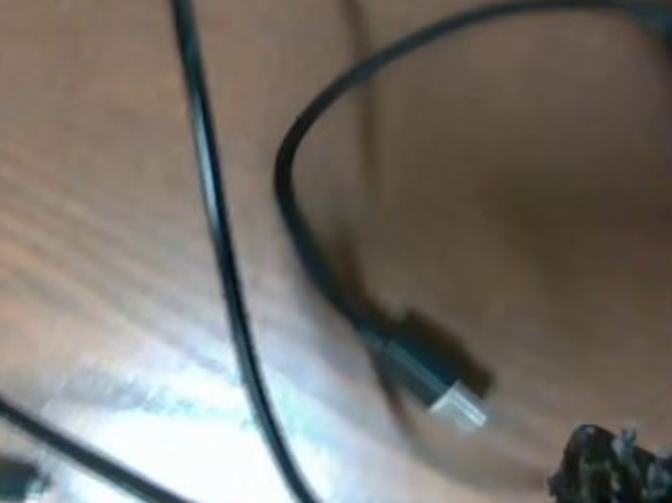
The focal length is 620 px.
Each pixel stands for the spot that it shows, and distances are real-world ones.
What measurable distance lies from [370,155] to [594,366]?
87mm

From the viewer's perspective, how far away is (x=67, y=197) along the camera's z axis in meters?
0.20

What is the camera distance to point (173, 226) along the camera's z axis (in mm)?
198

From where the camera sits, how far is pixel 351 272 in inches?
7.56

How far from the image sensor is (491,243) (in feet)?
0.62

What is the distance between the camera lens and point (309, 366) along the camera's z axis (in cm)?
19.2

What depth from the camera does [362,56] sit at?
19.5 cm

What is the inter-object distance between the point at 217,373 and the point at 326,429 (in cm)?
3.8

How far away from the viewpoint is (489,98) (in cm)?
19.1

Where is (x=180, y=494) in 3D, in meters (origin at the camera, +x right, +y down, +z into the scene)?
(-0.050, 0.079, 0.194)

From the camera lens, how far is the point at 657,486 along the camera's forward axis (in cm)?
8.3

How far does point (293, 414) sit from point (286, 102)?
0.10m

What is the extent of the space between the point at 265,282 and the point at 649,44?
0.413ft

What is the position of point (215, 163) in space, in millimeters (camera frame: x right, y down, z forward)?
(-39, -28, 198)

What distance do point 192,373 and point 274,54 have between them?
0.345 ft

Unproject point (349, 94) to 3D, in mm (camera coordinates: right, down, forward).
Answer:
(3, -48, 194)

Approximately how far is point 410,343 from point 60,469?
0.413ft

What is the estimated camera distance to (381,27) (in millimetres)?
195
